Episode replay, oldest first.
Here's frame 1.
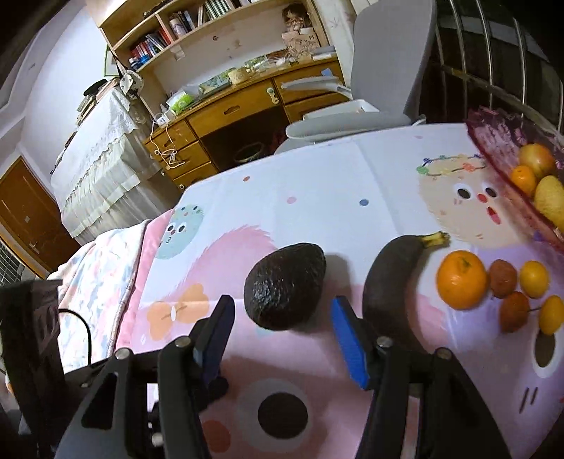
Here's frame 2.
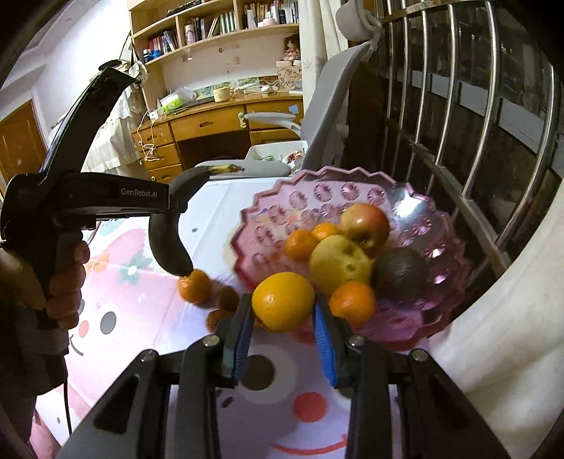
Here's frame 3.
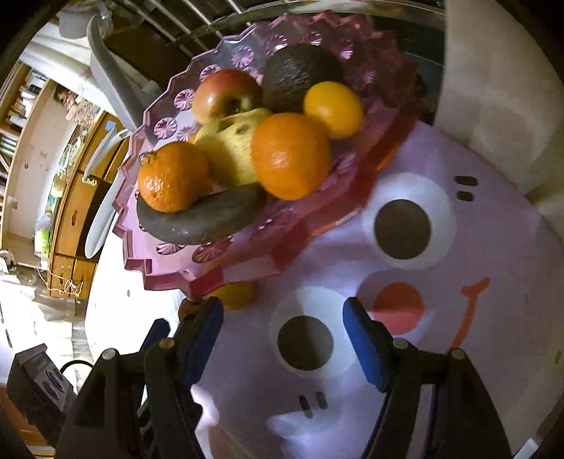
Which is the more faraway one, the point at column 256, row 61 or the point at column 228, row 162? The point at column 256, row 61.
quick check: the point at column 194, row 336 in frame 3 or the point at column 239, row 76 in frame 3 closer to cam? The point at column 194, row 336 in frame 3.
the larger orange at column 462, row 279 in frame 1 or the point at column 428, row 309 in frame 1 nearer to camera The larger orange at column 462, row 279 in frame 1.
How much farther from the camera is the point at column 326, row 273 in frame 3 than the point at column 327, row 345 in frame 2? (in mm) 64 mm.
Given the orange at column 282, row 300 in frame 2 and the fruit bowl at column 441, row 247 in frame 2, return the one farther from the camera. The fruit bowl.
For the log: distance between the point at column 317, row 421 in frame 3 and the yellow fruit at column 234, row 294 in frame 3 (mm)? Around 117 mm.
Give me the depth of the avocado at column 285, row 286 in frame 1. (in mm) Around 143 mm.
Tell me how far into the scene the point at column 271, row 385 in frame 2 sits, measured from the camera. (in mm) Around 185 mm.
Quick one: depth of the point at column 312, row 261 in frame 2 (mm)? Around 229 mm.
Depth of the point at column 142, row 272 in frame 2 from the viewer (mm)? Around 301 mm.
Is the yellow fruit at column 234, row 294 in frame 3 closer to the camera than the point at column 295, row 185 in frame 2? Yes.
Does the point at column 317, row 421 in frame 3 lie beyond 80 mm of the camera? Yes.
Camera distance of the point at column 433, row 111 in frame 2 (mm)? Around 326 mm.
